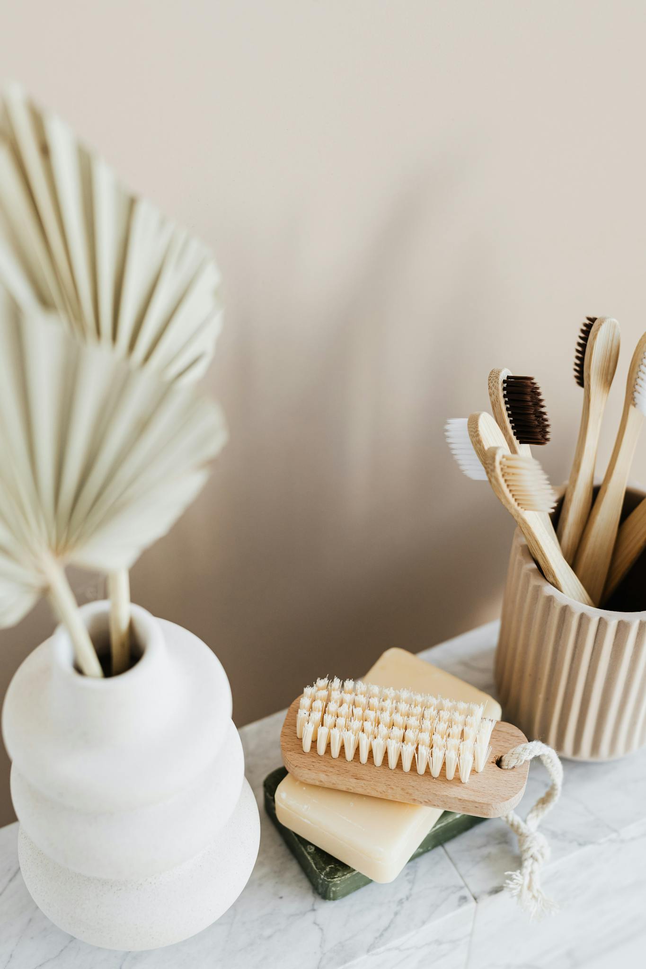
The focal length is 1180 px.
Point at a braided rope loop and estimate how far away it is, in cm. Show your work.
Location: (529, 832)
Edges: (531, 915), (535, 740)
Size in the image = sqrt((535 - 531)^2 + (915 - 740)^2) = 175 px
True size: about 7.2 cm
Depth = focal length * true size / size in the image = 1180 * 7.2 / 175 = 48.5 cm
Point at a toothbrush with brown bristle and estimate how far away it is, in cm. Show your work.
Location: (592, 417)
Edges: (569, 562), (603, 318)
Size in the image = sqrt((603 - 569)^2 + (562 - 318)^2) = 246 px
True size: about 10.2 cm
Depth = focal length * true size / size in the image = 1180 * 10.2 / 246 = 48.9 cm
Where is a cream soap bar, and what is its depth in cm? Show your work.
Location: (359, 814)
Edges: (334, 857), (437, 669)
Size in the image = sqrt((437 - 334)^2 + (857 - 669)^2) = 214 px
True size: about 8.4 cm
Depth = focal length * true size / size in the image = 1180 * 8.4 / 214 = 46.3 cm
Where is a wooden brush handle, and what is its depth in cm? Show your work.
Location: (412, 784)
Edges: (283, 761), (523, 788)
Size in the image = sqrt((523 - 283)^2 + (788 - 761)^2) = 242 px
True size: about 9.3 cm
Depth = focal length * true size / size in the image = 1180 * 9.3 / 242 = 45.3 cm
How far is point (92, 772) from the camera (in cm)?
37.7
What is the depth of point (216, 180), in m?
0.456
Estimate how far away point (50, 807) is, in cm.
39.1
